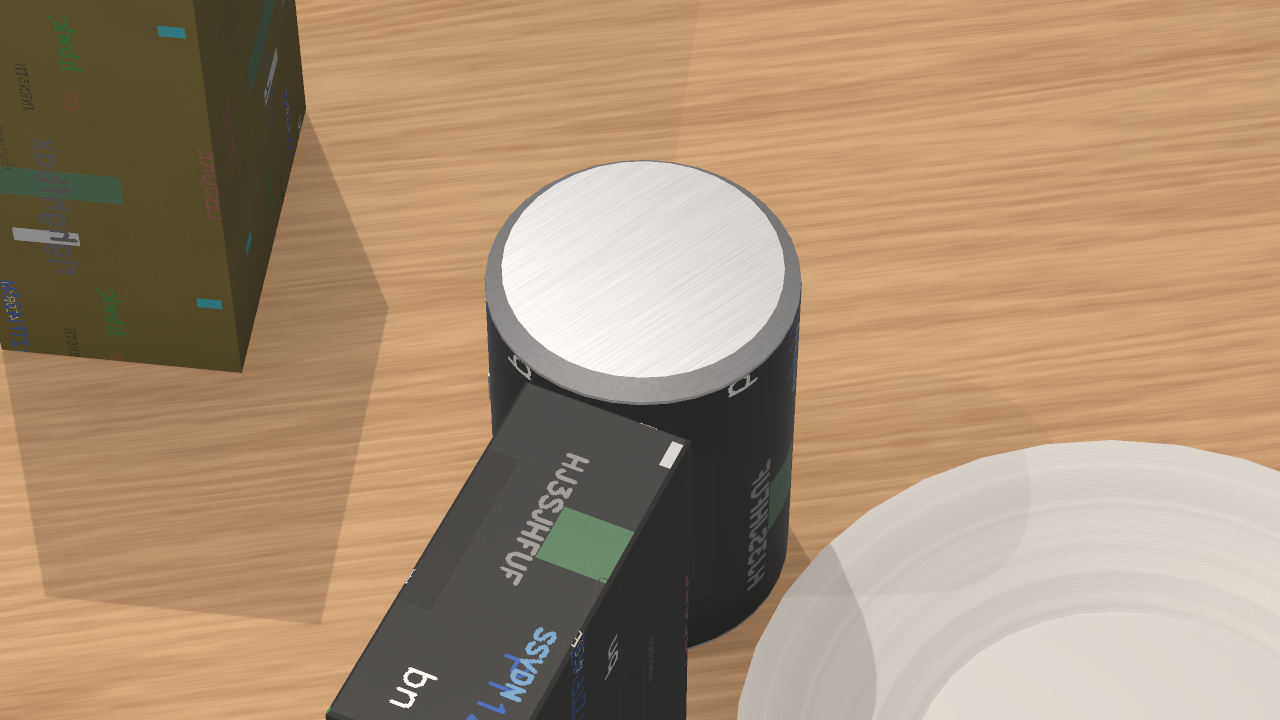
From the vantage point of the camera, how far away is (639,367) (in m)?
0.848

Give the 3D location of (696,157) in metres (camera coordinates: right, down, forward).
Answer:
(0.016, -0.056, 1.036)

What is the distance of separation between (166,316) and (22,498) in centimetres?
6.0

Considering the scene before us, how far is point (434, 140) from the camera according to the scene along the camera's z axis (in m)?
1.040

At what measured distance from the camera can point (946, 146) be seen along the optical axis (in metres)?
1.039

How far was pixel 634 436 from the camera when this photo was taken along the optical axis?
73.7 cm

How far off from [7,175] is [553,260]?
0.156 m

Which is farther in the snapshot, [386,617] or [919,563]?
[919,563]

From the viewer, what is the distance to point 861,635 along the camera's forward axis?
3.017ft

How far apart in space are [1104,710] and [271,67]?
0.909ft

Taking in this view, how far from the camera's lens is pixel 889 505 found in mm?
936

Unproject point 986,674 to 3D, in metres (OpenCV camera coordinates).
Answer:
(0.086, 0.078, 0.923)

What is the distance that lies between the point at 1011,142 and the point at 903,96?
0.034m

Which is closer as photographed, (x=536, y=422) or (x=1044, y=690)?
(x=536, y=422)

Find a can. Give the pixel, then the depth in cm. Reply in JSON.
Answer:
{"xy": [665, 346], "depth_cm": 85.2}

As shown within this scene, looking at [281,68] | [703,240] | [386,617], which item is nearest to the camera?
[386,617]

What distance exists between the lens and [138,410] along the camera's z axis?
0.980 meters

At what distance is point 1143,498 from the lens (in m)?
0.943
